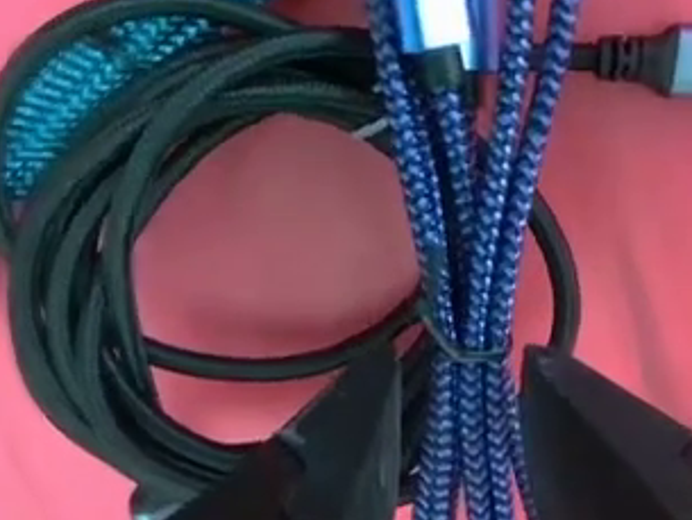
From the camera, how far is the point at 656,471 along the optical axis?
65 millimetres

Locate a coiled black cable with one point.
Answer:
[112,194]

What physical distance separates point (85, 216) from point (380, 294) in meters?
0.05

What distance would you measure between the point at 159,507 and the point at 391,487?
71mm

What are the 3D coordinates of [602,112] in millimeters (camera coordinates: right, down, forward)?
(45, -26, 126)

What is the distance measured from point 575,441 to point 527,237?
0.193ft

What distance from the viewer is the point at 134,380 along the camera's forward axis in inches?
5.22

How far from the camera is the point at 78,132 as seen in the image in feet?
0.39

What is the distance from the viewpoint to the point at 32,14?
13.9 centimetres

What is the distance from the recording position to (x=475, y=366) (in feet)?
0.36

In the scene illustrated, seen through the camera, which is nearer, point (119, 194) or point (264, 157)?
point (119, 194)

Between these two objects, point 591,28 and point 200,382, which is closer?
point 591,28

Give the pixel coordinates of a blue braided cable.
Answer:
(466, 194)

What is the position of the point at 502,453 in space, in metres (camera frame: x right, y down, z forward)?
(0.024, 0.029, 0.111)

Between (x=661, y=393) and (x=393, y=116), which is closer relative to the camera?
(x=393, y=116)

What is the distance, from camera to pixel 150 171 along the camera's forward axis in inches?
4.50

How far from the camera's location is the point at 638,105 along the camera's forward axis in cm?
12.4

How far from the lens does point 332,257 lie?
14.1 cm

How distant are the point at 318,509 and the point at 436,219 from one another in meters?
0.05
